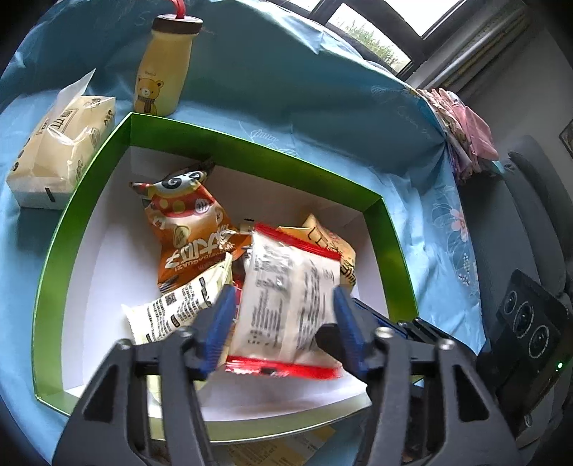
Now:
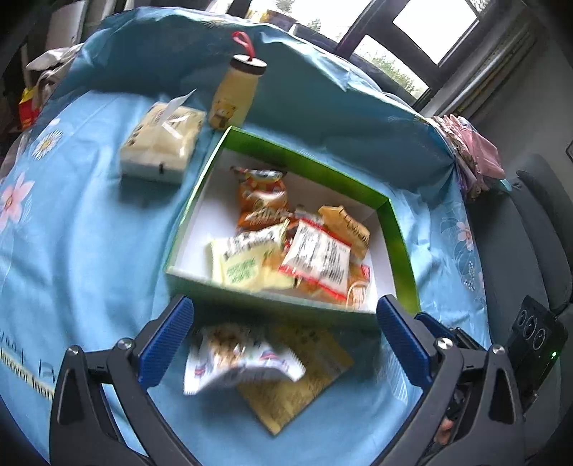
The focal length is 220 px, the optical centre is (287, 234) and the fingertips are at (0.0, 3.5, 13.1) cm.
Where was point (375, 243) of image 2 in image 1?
[362, 259]
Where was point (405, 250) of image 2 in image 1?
[404, 263]
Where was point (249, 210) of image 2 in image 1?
[170, 245]
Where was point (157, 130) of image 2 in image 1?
[39, 142]
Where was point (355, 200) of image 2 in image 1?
[332, 200]
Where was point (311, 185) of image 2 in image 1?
[263, 184]
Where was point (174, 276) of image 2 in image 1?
[55, 408]
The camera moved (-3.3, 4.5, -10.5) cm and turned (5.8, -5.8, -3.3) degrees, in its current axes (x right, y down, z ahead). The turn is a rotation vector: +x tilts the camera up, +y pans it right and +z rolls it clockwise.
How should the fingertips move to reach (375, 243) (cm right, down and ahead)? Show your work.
In image 1: (362, 259)
Lens distortion: small
Without the rotation = (362, 259) rotated by (-5.8, 5.8, 3.3) degrees = (387, 289)
Disparity in y = 289 − 243 = 46 px
Pixels from centre = 289 − 234 = 55 px
Depth = (focal length × move down − pixels from centre × move ahead) / disparity = (220 × 4.5 − 55 × (-10.5)) / 46 = (990 − (-577.5)) / 46 = 1567.5 / 46 = 34.1 cm
Right of the camera ≈ 14.5 cm
Down from the camera ≈ 1.4 cm
From the fingertips = (right, down, depth) − fingertips = (14.5, 1.4, 34.1) − (0.0, 3.5, 13.1) = (14.5, -2.1, 21.0) cm
Between the fingers? no
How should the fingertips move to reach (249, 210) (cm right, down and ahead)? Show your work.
In image 1: (170, 245)
Lens distortion: too large to triangulate
Depth ≈ 26.0 cm
Right of the camera ≈ -4.6 cm
Down from the camera ≈ -3.0 cm
From the fingertips = (right, down, depth) − fingertips = (-4.6, -3.0, 26.0) − (0.0, 3.5, 13.1) = (-4.6, -6.5, 12.9) cm
Between the fingers? no
